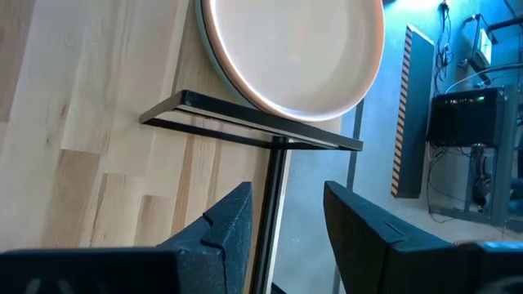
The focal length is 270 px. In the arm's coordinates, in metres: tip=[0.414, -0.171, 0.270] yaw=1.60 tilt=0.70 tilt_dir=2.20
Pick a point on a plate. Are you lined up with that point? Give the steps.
Plate: at (295, 49)
Spot straight below the gripper: (150, 164)
Gap right in the picture ≈ 0.089 m
Gap up in the picture ≈ 0.111 m
Picture right, in the arm's axes = (cos(yaw), sin(yaw)) = (cos(1.60), sin(1.60)) = (-0.029, 1.000)
Picture up, in the arm's axes = (-sin(yaw), cos(yaw)) = (-1.000, -0.029)
Move = gap right * picture right + gap up * picture up = 0.089 * (-0.029, 1.000) + 0.111 * (-1.000, -0.029) = (-0.114, 0.086) m
New position = tip + move = (0.414, -0.171) + (-0.114, 0.086) = (0.300, -0.085) m
Distance to move = sqrt((-0.114)^2 + 0.086^2) = 0.143 m
Lined up (within 0.02 m)? 0.143 >= 0.02, so no
